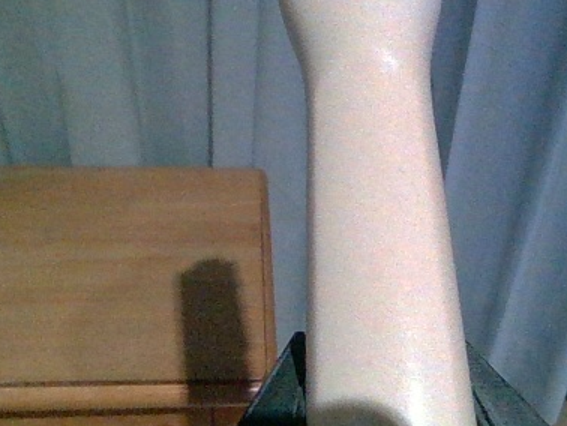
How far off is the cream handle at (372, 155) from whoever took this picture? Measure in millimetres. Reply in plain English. The range from the camera to the cream handle at (372, 155) is 93 millimetres.
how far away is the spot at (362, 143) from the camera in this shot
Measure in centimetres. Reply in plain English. Looking through the camera, the spot at (362, 143) is about 9.4 centimetres away.
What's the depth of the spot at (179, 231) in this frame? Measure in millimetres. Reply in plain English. The spot at (179, 231) is at a depth of 709 millimetres.
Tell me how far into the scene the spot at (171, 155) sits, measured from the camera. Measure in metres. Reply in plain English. The spot at (171, 155) sits 0.866 metres from the camera.
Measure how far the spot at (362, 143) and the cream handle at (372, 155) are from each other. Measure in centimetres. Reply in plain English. The straight-line distance between the spot at (362, 143) and the cream handle at (372, 155) is 0.3 centimetres.
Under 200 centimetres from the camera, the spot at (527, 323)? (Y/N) Y
